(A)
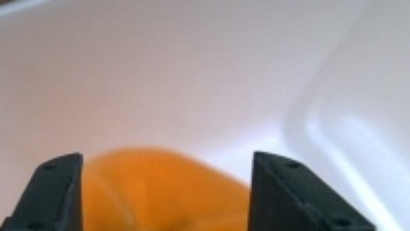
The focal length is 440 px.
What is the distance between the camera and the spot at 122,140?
26.0 cm

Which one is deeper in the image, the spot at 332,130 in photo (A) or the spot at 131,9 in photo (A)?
The spot at 332,130 in photo (A)

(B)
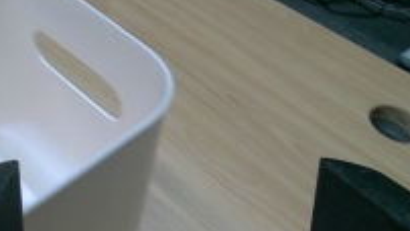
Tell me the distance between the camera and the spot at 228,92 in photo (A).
27.5 cm

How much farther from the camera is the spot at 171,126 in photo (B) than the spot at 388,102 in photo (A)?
8.6 cm

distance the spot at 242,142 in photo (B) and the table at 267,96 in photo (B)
6.9 cm

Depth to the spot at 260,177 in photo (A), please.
9.8 cm

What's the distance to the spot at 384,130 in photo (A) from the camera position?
30.8 cm

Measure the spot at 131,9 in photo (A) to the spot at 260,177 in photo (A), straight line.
12.7 cm

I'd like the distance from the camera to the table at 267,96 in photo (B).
43.8 cm

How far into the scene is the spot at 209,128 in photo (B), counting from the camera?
39.3 cm

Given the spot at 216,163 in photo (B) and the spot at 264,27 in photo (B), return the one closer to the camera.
The spot at 216,163 in photo (B)

